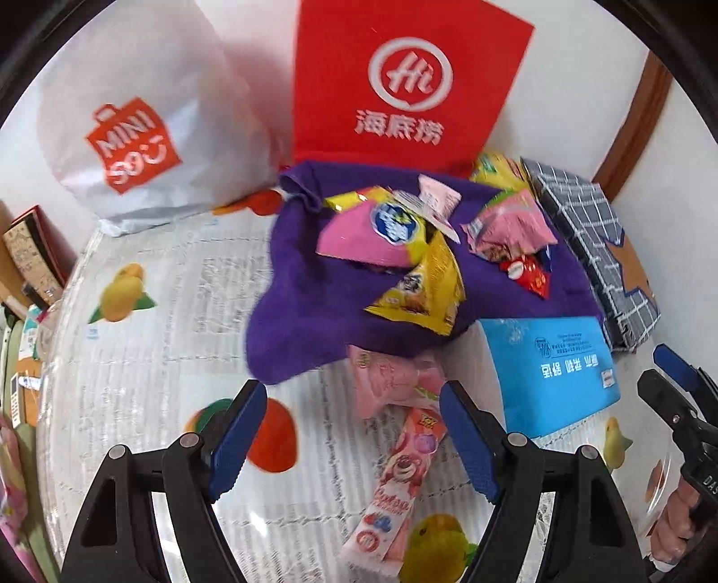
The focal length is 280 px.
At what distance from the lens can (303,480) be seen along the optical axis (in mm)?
151

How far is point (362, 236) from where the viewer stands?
19.0 cm

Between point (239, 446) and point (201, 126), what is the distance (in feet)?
0.788

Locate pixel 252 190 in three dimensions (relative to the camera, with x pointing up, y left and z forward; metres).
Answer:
(0.138, 0.115, 0.278)

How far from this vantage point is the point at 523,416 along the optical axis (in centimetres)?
13.3

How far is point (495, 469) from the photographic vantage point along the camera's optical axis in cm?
6.1

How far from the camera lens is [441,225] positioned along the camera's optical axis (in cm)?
21.6

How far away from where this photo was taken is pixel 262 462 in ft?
0.502

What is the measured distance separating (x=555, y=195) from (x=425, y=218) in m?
0.261

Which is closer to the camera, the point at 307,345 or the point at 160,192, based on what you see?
the point at 307,345

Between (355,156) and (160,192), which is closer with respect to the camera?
(160,192)

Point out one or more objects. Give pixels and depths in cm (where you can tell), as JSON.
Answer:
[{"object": "yellow triangular bag", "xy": [426, 286], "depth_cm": 18.2}, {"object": "blue tissue pack", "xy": [552, 373], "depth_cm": 14.6}, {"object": "purple cloth", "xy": [304, 314], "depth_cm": 17.2}, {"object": "red paper bag", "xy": [404, 84], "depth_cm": 20.0}, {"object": "pink bag", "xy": [510, 228], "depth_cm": 22.9}, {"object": "grey checked folded cloth", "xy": [593, 232]}]

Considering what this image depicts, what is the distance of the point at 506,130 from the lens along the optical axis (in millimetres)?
347

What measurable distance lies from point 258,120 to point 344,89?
0.098 m

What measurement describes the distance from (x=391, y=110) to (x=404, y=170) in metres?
0.076

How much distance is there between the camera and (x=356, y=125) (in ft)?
0.790

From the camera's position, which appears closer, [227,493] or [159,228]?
[227,493]

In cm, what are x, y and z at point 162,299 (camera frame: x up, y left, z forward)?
(1.0, 16.7, 20.0)
